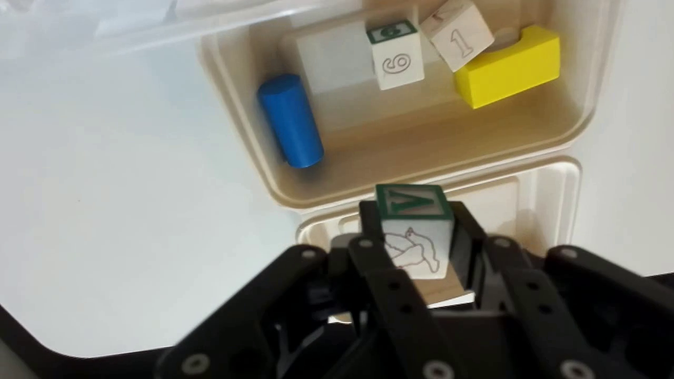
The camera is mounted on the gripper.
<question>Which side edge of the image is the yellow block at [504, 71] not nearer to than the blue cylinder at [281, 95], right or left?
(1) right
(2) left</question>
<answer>(2)</answer>
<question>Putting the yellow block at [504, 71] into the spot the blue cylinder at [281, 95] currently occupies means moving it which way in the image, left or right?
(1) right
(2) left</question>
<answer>(2)</answer>
